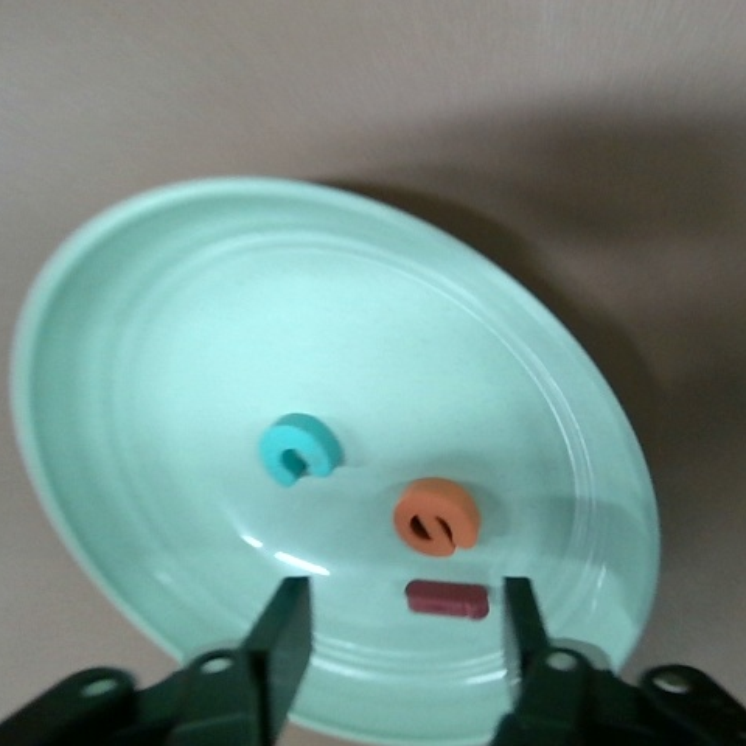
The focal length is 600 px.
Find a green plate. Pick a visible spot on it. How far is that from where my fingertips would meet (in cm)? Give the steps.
Where the fingertips would meet: pixel (405, 607), depth ≈ 16.4 cm
Green plate: pixel (129, 310), depth ≈ 17.4 cm
Ahead = object depth - fingertip depth = 17.4 - 16.4 = 1.0 cm
Right of the fingertips ≈ -8.1 cm
Down from the fingertips ≈ -8.3 cm
Total distance = √(ahead² + right² + down²) = √(1.0² + (-8.1)² + (-8.3)²) = 11.6 cm
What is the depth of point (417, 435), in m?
0.174
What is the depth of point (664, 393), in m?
0.156
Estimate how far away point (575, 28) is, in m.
0.125
